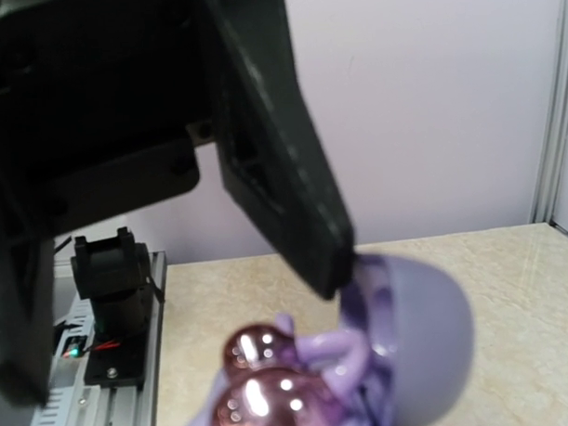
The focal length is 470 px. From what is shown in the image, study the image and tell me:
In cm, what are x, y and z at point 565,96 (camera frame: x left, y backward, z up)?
(-52.3, -79.3, 21.5)

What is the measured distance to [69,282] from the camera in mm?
698

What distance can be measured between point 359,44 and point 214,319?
46.5 cm

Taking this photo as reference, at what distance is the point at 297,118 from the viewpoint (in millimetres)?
86

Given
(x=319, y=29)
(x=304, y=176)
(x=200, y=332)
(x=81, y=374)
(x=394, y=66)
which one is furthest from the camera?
(x=394, y=66)

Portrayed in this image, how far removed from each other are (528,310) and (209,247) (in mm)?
509

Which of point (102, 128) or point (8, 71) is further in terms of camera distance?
point (102, 128)

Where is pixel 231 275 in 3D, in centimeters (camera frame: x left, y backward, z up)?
(8.0, -71.5, -9.5)

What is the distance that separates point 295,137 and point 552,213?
0.972 m

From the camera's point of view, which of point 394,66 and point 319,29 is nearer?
point 319,29

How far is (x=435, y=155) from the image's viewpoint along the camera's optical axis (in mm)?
814

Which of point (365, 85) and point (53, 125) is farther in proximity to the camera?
point (365, 85)

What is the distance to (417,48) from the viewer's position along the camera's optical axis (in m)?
0.730

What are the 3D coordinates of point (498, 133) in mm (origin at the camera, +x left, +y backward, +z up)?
(-393, -821, 146)

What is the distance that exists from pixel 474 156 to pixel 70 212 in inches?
32.17

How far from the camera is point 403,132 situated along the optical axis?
785 millimetres

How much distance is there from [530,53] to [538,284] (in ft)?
1.349

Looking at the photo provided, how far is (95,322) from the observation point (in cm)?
56.1

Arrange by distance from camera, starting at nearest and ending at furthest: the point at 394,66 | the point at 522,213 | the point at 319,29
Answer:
the point at 319,29 → the point at 394,66 → the point at 522,213

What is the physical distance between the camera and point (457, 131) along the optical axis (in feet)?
2.635

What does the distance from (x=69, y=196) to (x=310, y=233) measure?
0.262 ft

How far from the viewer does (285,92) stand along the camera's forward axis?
8.8 centimetres

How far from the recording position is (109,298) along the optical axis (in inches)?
21.02
